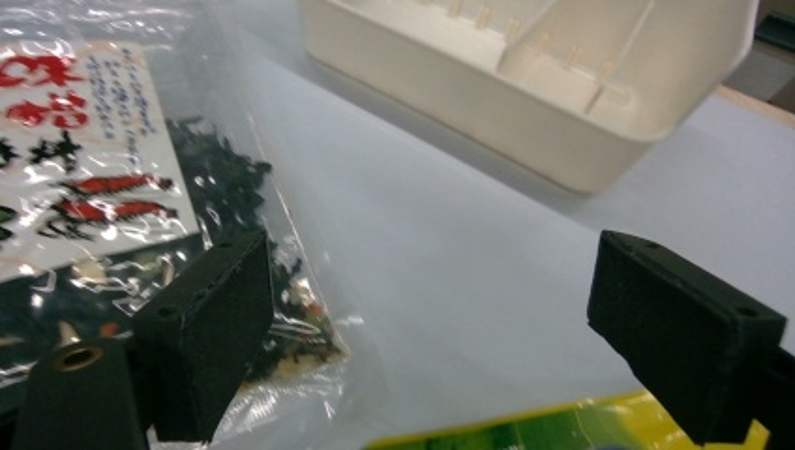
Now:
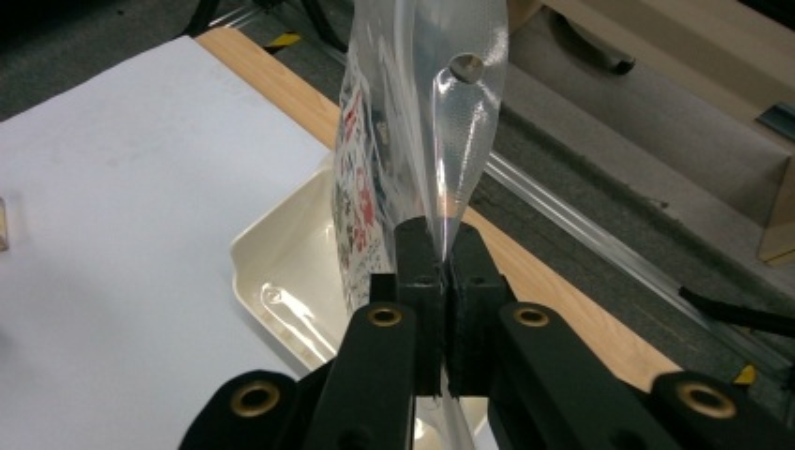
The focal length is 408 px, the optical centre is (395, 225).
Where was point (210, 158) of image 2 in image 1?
out of view
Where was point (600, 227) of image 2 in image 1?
hidden
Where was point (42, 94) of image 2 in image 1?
out of view
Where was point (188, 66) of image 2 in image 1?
out of view
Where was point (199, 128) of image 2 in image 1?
out of view
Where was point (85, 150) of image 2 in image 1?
out of view
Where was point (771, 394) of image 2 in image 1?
out of view
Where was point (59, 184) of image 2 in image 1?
out of view
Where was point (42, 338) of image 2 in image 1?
out of view
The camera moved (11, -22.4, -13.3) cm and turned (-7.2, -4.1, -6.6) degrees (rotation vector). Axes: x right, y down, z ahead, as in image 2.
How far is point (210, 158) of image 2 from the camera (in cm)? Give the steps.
Match in image 1: out of view, so can't triangulate
Estimated depth ≈ 45.3 cm
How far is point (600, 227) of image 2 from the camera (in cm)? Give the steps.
Match in image 1: hidden, so can't triangulate
Estimated depth ≈ 125.0 cm
